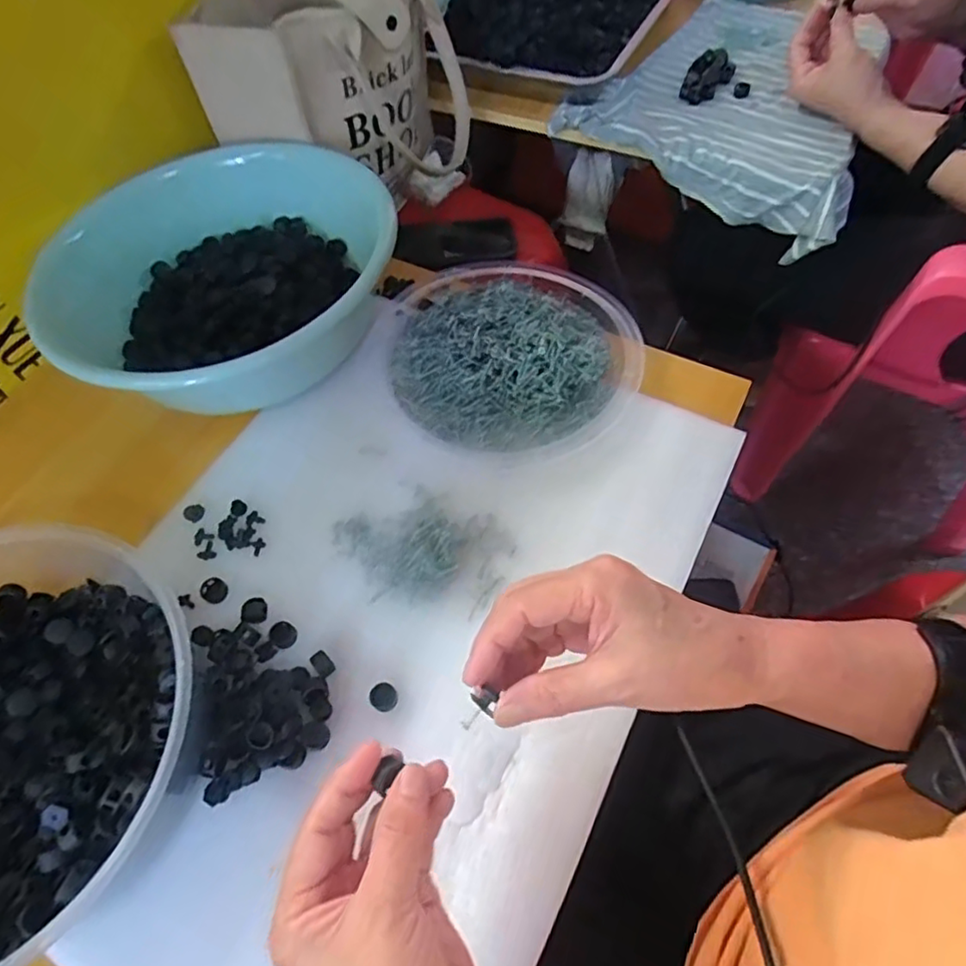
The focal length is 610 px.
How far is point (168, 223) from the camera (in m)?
0.486
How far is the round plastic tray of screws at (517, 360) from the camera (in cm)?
53.6
